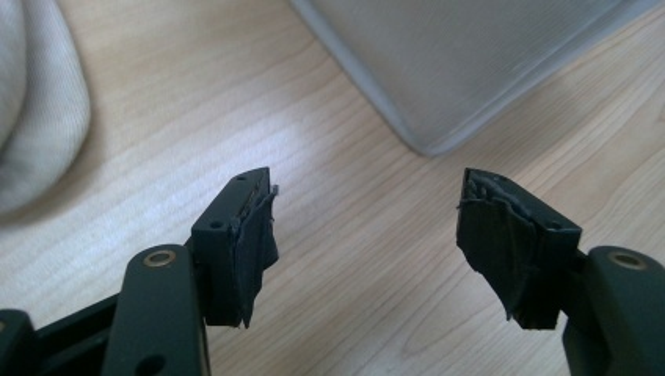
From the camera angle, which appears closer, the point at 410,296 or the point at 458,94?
the point at 458,94

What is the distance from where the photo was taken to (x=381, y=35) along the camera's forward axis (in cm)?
12.3

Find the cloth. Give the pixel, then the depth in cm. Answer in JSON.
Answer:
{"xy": [36, 110], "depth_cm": 11.4}

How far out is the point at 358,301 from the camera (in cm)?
13.2

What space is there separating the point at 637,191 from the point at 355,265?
15.2 centimetres

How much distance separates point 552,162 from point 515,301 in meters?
0.117

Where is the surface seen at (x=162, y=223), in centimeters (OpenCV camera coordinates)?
(-6.3, 1.3, 12.6)

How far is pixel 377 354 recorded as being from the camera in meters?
0.128

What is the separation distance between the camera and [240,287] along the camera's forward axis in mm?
75

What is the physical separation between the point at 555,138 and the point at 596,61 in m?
0.061

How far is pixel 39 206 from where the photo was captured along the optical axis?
120mm

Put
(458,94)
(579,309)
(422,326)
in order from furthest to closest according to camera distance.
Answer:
(422,326)
(458,94)
(579,309)

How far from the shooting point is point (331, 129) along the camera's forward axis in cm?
14.8

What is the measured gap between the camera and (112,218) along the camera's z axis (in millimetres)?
123

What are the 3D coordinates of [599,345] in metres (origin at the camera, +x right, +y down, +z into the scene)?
(0.047, 0.028, 0.060)

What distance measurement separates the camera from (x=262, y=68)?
14.8 centimetres

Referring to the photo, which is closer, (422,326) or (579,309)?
(579,309)

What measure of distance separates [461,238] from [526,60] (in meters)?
0.052
